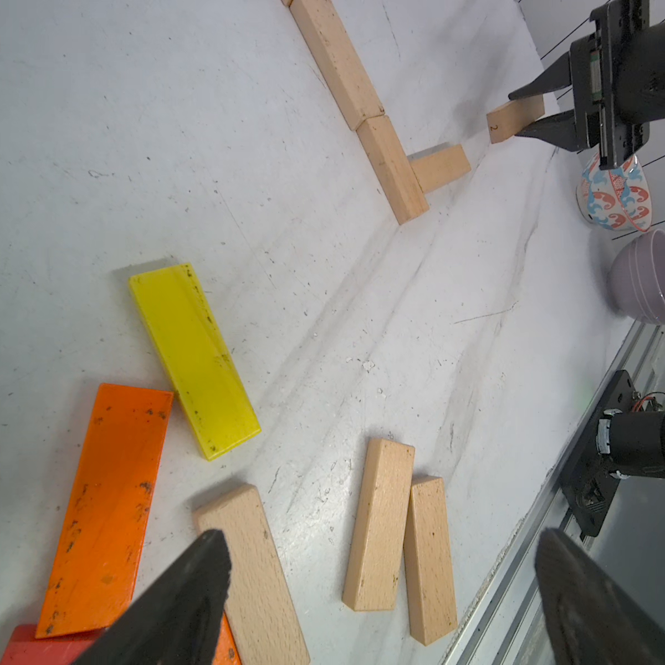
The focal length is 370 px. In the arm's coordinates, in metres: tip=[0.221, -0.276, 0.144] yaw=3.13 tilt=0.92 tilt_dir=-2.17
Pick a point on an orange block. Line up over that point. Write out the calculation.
Orange block: pixel (102, 536)
Where the gripper would land: (239, 495)
Offset right in the picture ≈ -0.053 m
Offset up in the picture ≈ -0.011 m
Picture right, in the arm's axes = (cos(yaw), sin(yaw)) = (cos(3.13), sin(3.13)) = (-1.000, 0.012)
Picture up, in the arm's axes = (-sin(yaw), cos(yaw)) = (-0.012, -1.000)
Move = offset right * picture right + offset up * picture up = -0.053 * (-1.000, 0.012) + (-0.011) * (-0.012, -1.000) = (0.053, 0.010) m
New position = tip + move = (0.221, -0.276) + (0.053, 0.010) = (0.274, -0.266) m
Length of the move = sqrt(0.053^2 + 0.010^2) = 0.054 m
Lined up before moving (within 0.02 m)? 0.054 >= 0.02, so no
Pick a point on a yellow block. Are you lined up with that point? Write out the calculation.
Yellow block: pixel (169, 294)
Where the gripper would land: (239, 495)
Offset right in the picture ≈ -0.041 m
Offset up in the picture ≈ 0.088 m
Picture right, in the arm's axes = (cos(yaw), sin(yaw)) = (cos(3.13), sin(3.13)) = (-1.000, 0.012)
Picture up, in the arm's axes = (-sin(yaw), cos(yaw)) = (-0.012, -1.000)
Move = offset right * picture right + offset up * picture up = -0.041 * (-1.000, 0.012) + 0.088 * (-0.012, -1.000) = (0.040, -0.088) m
New position = tip + move = (0.221, -0.276) + (0.040, -0.088) = (0.261, -0.364) m
Length of the move = sqrt(0.040^2 + (-0.088)^2) = 0.097 m
Lined up (within 0.02 m)? 0.097 >= 0.02, so no
